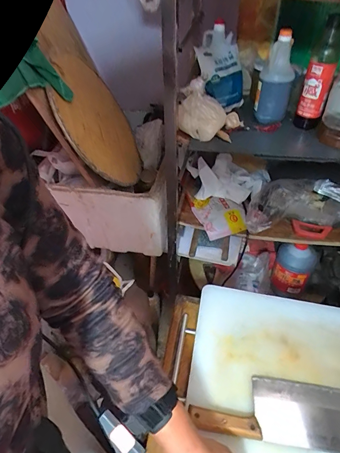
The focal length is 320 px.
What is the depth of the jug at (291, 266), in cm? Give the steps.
Endpoints: (294, 244), (294, 296)
Actual size ≈ 19.5 cm
Size in pixels = 296 - 244 = 52 px
Depth = focal length * actual size / size in pixels = 320 * 19.5 / 52 = 120.0 cm
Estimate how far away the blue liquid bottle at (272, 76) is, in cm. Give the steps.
Endpoints: (289, 28), (264, 124)
Actual size ≈ 25.2 cm
Size in pixels = sqrt((289 - 264)^2 + (124 - 28)^2) = 99 px
Depth = focal length * actual size / size in pixels = 320 * 25.2 / 99 = 81.5 cm
